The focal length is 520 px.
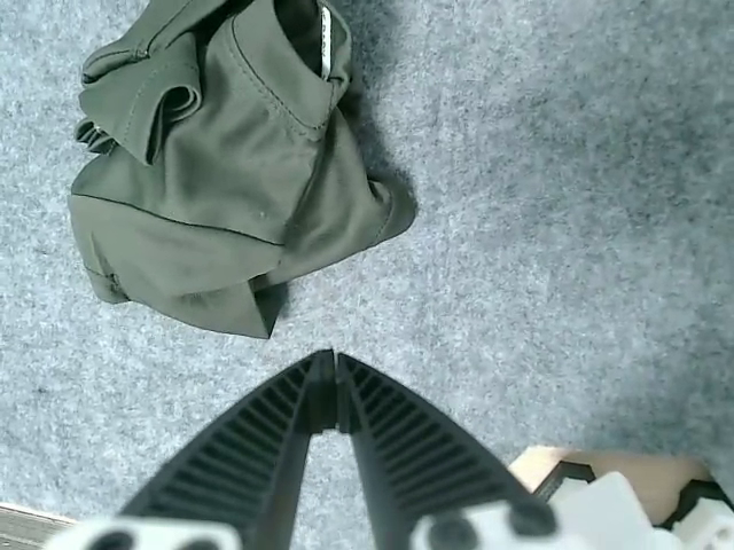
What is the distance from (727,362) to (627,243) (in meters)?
0.065

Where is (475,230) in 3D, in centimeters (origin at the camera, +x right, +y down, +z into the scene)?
(5.0, -2.1, 23.4)

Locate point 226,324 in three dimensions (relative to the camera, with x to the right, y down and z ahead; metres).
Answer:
(-0.063, 0.022, 0.236)

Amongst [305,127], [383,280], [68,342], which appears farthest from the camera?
[68,342]

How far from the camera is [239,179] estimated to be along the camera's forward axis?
0.682 feet

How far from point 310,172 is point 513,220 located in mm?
92

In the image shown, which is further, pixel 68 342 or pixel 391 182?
pixel 68 342

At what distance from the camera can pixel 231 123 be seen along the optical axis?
7.91 inches

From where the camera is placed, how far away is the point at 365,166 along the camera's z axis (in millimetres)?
241

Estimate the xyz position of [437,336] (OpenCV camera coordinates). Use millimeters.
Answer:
(34, 28, 245)

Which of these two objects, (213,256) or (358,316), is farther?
(358,316)

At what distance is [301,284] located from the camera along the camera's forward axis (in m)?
0.257

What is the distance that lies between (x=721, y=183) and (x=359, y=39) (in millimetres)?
164

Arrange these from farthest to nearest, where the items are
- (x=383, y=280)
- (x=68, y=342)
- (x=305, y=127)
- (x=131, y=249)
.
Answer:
(x=68, y=342)
(x=383, y=280)
(x=131, y=249)
(x=305, y=127)

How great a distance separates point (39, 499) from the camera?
31.2cm

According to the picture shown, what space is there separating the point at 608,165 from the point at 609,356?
83 millimetres

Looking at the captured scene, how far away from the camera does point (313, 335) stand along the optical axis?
259mm

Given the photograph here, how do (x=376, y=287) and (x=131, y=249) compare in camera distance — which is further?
(x=376, y=287)

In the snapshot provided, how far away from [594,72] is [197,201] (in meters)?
0.171

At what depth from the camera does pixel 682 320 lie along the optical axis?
22.0 centimetres

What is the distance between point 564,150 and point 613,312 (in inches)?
2.87

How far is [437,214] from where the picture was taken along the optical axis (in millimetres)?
237

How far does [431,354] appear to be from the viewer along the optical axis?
0.247 meters
